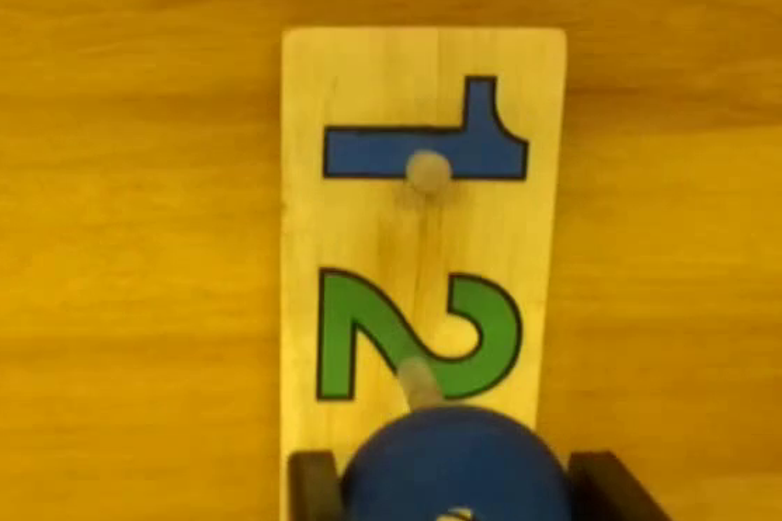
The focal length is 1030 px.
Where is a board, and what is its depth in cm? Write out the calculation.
Location: (419, 55)
Endpoints: (281, 245), (549, 248)
Size in pixels = sqrt((549 - 281)^2 + (248 - 245)^2) = 268 px
True size: about 5.5 cm
Depth = focal length * true size / size in pixels = 1030 * 5.5 / 268 = 21.1 cm
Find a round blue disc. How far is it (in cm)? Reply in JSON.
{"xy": [455, 464], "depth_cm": 15.9}
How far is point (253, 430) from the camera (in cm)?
22.7
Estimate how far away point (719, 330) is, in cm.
22.0
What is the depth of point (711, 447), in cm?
22.8
